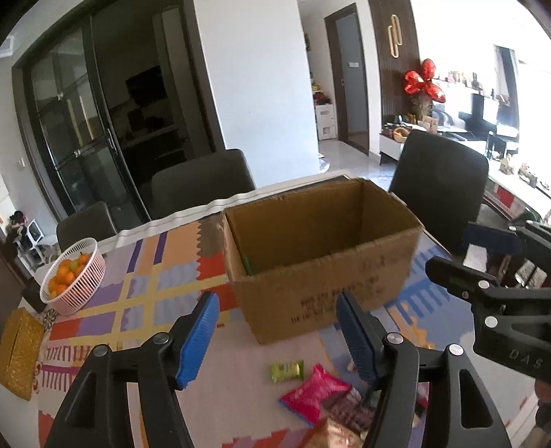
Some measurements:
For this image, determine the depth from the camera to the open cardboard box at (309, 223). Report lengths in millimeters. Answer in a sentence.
From the viewpoint of this photo, the open cardboard box at (309, 223) is 355 millimetres away.
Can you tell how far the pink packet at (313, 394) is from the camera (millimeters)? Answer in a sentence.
The camera sees the pink packet at (313, 394) at a depth of 198 millimetres.
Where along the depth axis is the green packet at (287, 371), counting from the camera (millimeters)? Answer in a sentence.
Looking through the camera, the green packet at (287, 371) is about 240 millimetres away.
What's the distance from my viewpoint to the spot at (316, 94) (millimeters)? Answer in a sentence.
The distance from the camera to the spot at (316, 94) is 3216 millimetres.
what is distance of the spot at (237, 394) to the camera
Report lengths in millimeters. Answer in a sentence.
From where the picture was taken, the spot at (237, 394) is about 230 millimetres away.
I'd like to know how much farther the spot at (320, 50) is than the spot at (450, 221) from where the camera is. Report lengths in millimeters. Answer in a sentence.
The spot at (320, 50) is more remote from the camera than the spot at (450, 221) by 2171 millimetres.
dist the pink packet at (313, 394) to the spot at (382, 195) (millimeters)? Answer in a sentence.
The straight-line distance between the pink packet at (313, 394) and the spot at (382, 195) is 278 millimetres.
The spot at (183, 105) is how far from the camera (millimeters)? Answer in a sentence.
The distance from the camera to the spot at (183, 105) is 1256 millimetres.
